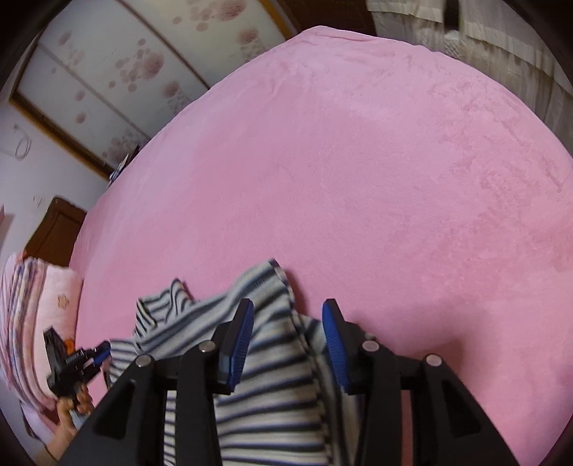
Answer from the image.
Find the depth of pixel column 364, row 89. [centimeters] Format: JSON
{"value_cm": 27.1}
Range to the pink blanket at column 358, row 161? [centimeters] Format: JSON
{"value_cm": 22.4}
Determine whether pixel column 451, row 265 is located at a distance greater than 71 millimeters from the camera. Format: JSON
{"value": true}
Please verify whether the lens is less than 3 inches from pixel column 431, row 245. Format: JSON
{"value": false}
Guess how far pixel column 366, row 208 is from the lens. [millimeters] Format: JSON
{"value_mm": 198}
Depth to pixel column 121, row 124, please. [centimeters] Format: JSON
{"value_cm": 130.2}
